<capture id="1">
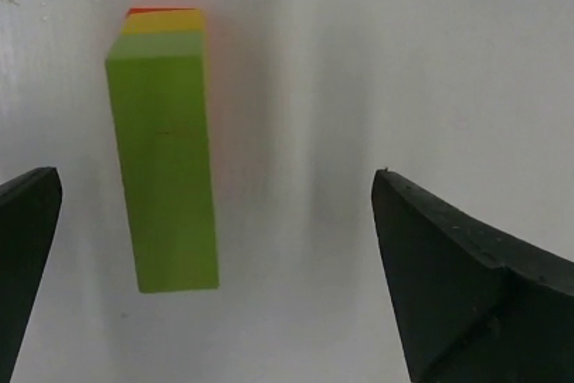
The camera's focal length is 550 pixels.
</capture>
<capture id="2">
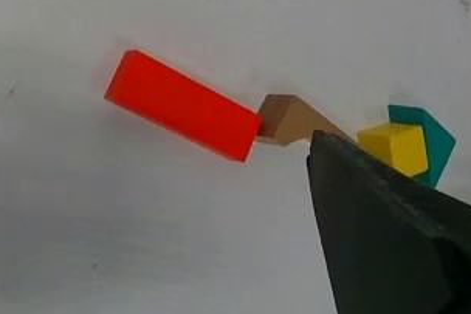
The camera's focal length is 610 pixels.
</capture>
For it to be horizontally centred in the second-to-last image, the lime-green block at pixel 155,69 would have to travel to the right.
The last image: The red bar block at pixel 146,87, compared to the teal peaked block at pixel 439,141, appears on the left side in the image.
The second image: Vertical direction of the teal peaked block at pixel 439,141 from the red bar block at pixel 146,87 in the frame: down
